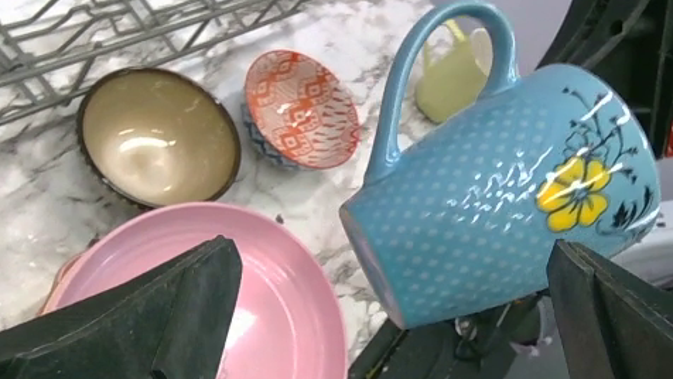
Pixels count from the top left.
how much do we shift the wrist sideways to center the fingers on the brown bowl at pixel (160, 140)

19.6 centimetres left

how much do we shift the wrist sideways to center the fingers on the red-patterned bowl at pixel (301, 120)

10.6 centimetres left

how much do we shift the wrist sideways to center the fingers on the blue mug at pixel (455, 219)

1.9 centimetres right

How much further along its pointing direction must the tool tip go to reach the level of the brown bowl at pixel (160, 140)?

22.4 centimetres

How far in front of the end effector tip, along its axis, is the blue mug?

2.7 centimetres

